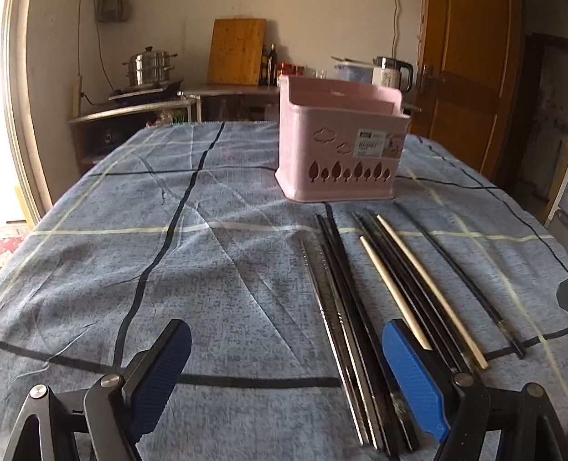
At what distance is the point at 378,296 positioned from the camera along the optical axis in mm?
204

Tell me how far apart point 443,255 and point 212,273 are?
0.219 metres

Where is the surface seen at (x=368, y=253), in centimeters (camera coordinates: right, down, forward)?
(7.6, 2.0, 24.5)

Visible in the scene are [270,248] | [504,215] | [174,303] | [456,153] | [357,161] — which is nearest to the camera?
[174,303]

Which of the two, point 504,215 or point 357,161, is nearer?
point 357,161

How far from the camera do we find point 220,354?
15.4cm

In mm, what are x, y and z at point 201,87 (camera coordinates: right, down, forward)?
(-457, -798, 1362)

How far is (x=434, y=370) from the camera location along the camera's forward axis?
71 millimetres

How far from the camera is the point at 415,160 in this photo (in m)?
0.495

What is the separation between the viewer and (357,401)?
5.19 inches

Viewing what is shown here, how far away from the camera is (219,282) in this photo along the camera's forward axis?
0.206 m

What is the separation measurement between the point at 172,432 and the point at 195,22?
1879 millimetres

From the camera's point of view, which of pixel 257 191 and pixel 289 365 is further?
pixel 257 191

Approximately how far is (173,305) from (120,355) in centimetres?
5.4

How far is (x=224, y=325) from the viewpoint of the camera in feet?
0.570

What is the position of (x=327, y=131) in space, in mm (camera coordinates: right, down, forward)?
(47, -106, 285)

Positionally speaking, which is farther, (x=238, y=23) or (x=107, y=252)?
(x=238, y=23)

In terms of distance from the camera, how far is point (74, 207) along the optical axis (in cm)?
29.2

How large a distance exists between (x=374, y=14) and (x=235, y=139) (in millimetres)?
1569

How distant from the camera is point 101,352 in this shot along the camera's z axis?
0.141 meters

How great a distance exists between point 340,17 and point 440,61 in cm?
65.3

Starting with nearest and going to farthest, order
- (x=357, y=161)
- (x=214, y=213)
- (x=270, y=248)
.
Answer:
1. (x=270, y=248)
2. (x=214, y=213)
3. (x=357, y=161)

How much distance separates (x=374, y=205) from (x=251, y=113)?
4.650 ft
